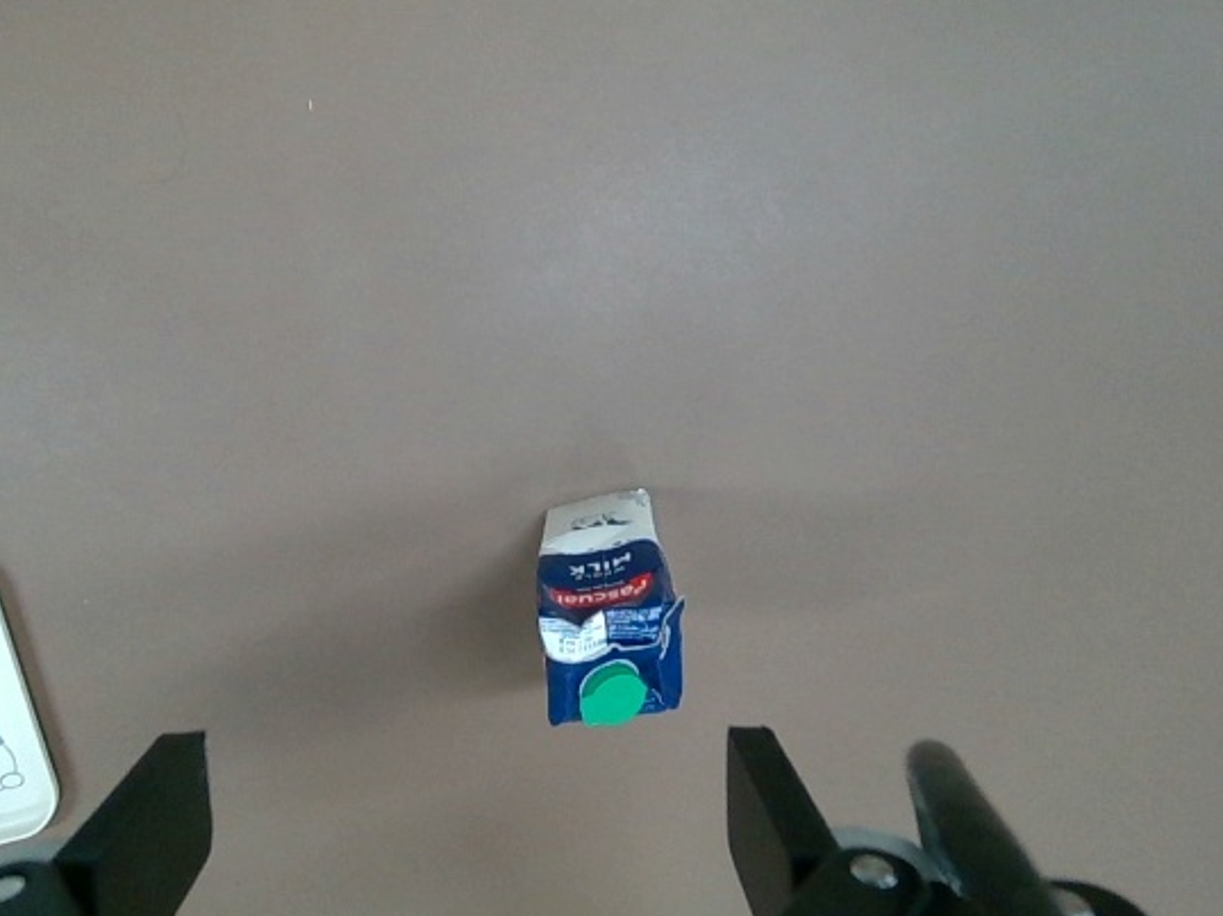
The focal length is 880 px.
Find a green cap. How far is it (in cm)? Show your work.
Pixel: (614, 692)
Edges: (580, 692), (646, 692)
Apparent size = 646 − 580 = 66 px
True size ≈ 3.4 cm
Depth = focal length × true size / apparent size = 880 × 3.4 / 66 = 45.3 cm
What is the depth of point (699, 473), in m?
0.629
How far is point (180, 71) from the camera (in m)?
0.615
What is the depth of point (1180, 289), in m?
0.604
